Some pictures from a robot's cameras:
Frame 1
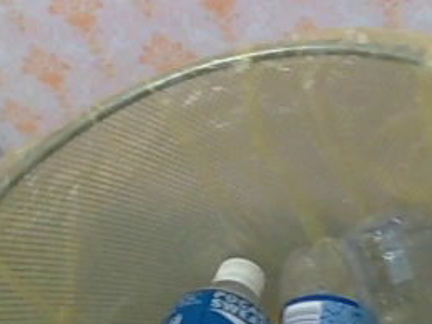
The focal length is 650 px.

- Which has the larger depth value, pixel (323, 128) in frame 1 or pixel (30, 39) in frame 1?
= pixel (30, 39) in frame 1
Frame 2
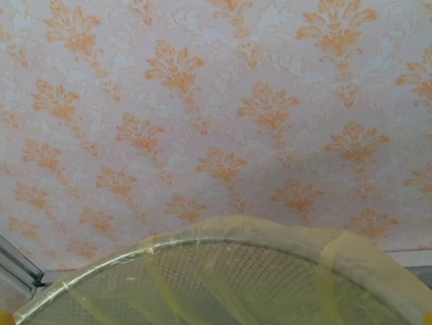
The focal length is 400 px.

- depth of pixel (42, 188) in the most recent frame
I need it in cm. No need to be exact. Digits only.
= 53
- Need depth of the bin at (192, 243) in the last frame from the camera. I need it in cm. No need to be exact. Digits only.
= 21
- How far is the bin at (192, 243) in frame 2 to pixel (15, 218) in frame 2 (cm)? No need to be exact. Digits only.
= 49
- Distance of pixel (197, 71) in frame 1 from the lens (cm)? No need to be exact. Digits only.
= 34
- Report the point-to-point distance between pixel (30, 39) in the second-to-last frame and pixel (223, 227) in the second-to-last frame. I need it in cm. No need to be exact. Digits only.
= 37
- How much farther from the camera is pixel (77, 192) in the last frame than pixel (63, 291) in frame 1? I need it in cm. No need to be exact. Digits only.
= 19
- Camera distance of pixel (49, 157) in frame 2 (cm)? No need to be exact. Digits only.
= 48
